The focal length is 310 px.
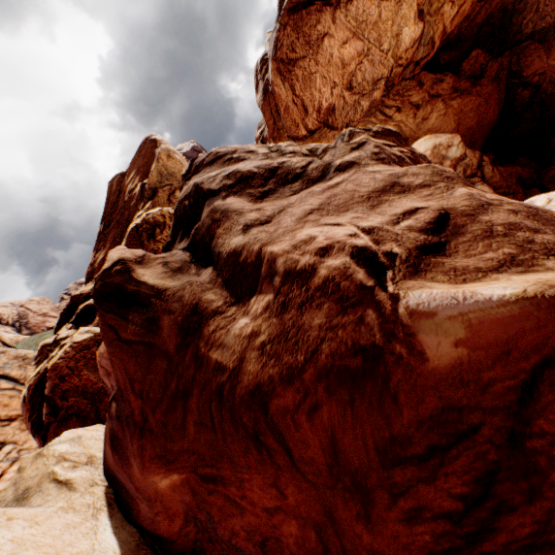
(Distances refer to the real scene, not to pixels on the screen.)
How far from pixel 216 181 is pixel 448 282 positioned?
8.73m

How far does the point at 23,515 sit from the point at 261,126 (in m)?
41.0

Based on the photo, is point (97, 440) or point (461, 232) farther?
point (97, 440)

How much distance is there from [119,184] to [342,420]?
98.1 feet

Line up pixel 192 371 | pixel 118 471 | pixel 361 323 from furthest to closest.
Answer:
pixel 118 471, pixel 192 371, pixel 361 323

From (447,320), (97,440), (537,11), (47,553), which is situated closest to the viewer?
(447,320)

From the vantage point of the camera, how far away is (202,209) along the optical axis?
11465mm

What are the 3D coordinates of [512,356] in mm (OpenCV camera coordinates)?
(3185, 1064, 4120)

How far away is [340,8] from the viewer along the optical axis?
77.0 ft

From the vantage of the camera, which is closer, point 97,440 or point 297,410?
point 297,410

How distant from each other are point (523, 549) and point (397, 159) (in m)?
10.9

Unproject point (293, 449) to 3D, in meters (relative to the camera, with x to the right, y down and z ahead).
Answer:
(0.30, 3.17, 5.75)

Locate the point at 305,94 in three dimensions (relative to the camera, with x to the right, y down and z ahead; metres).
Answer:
(2.48, -16.19, 27.26)

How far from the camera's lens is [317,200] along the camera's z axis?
8.09 meters

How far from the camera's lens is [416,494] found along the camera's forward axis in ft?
15.1

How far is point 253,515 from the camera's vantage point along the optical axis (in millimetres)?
7057

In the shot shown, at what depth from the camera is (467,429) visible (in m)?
4.18

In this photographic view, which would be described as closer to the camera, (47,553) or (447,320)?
(447,320)

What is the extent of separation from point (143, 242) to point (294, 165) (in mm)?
14233

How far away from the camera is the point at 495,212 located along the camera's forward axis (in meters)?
6.43

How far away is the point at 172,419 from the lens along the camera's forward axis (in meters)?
8.00

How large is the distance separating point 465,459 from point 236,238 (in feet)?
21.3

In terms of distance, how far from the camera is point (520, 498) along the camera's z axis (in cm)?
396
